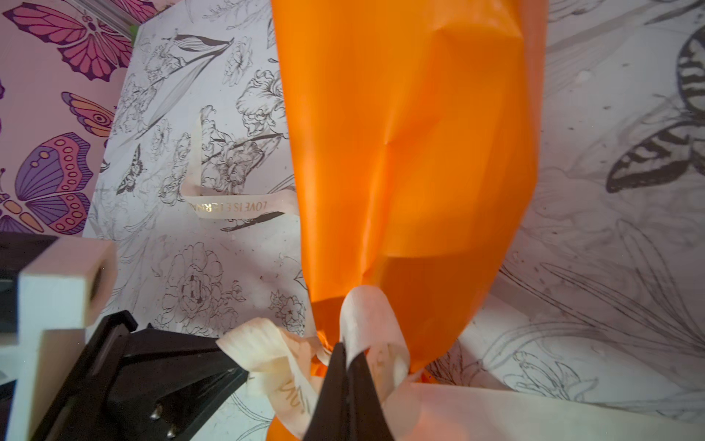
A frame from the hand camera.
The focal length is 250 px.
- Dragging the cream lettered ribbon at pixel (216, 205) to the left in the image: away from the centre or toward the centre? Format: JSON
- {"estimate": "away from the centre"}
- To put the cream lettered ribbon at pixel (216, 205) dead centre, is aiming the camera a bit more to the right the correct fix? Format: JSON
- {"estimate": "no"}
